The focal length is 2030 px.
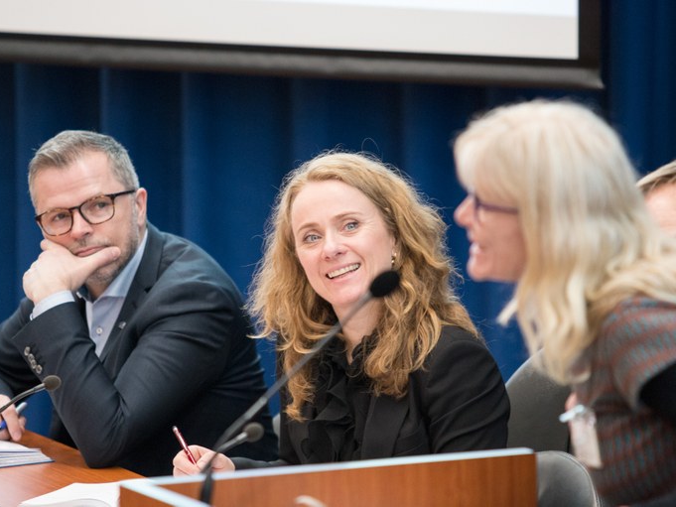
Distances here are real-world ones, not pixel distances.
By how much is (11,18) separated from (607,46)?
253cm

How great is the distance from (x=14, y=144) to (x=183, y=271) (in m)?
2.26

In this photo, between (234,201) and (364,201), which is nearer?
(364,201)

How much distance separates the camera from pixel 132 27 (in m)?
7.16

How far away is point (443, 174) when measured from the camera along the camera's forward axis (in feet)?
26.9

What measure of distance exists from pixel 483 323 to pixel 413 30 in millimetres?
1365

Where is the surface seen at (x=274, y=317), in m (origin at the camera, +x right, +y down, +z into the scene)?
(-0.16, 0.16, 5.04)

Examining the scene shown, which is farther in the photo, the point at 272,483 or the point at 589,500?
the point at 589,500

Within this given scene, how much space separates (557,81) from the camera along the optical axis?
7.65 metres

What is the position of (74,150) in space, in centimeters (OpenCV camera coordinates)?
(-74, -29, 575)

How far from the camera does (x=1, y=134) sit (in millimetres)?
7714

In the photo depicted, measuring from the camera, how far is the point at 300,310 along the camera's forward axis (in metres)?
4.95

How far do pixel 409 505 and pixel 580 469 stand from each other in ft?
3.33

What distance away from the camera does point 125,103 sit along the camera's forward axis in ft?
25.1

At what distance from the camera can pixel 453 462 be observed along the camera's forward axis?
300 cm

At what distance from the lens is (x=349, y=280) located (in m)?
4.60

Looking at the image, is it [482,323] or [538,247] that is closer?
[538,247]

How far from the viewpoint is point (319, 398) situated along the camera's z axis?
4734 mm

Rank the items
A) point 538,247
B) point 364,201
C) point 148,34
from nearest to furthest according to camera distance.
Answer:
point 538,247 → point 364,201 → point 148,34

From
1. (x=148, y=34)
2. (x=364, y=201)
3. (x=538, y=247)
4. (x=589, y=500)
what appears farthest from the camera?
(x=148, y=34)

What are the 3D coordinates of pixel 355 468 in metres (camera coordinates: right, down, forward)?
(0.03, 0.31, 2.90)

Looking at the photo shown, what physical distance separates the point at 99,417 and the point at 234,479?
212cm

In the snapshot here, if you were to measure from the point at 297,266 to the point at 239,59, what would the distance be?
2378 mm
